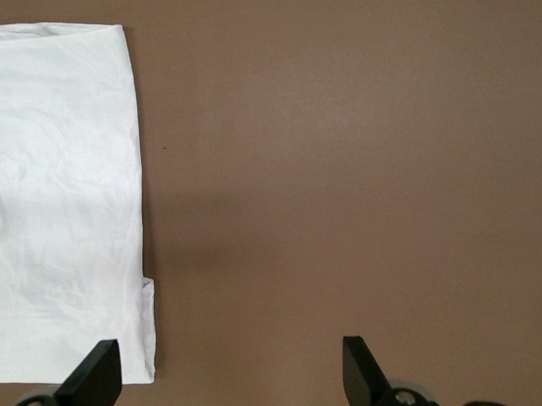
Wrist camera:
- Can you see the cloth? Write 1 for yes and 0 for no.
- 1
- I want to know how far point (94, 164) is from the camera. (Unit: centimetres) A rough figure will do.
- 60 cm
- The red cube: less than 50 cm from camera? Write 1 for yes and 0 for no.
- red cube not found
